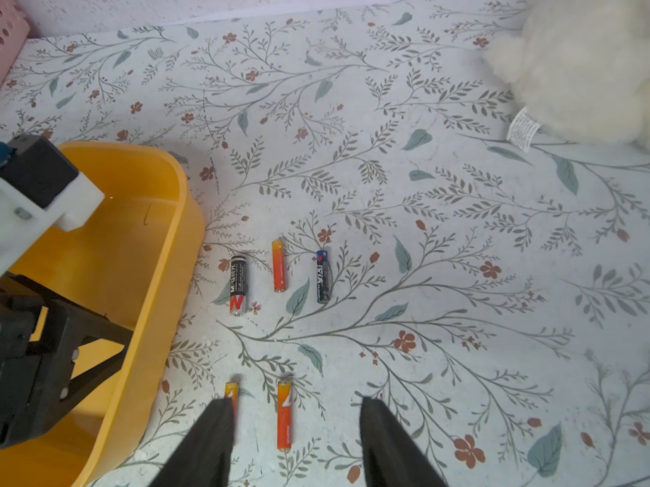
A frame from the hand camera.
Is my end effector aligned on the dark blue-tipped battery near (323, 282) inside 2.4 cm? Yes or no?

no

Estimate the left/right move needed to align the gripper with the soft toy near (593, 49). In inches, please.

Close to 8 in right.

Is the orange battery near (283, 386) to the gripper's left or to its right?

Confirmed: left.

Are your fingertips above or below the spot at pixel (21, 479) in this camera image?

The fingertips appear above the spot at pixel (21, 479) in the camera image.

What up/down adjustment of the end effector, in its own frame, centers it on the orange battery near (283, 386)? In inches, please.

Move the gripper 4 in down.

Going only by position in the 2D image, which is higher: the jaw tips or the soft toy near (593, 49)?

The soft toy near (593, 49) is higher in the 2D image.

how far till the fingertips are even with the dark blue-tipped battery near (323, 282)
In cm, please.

14 cm forward.

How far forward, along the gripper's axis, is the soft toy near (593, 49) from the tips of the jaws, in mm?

Estimated 180 mm.

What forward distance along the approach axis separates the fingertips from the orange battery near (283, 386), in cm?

It's 9 cm.

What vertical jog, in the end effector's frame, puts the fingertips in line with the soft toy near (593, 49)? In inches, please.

Shift 5 in up.

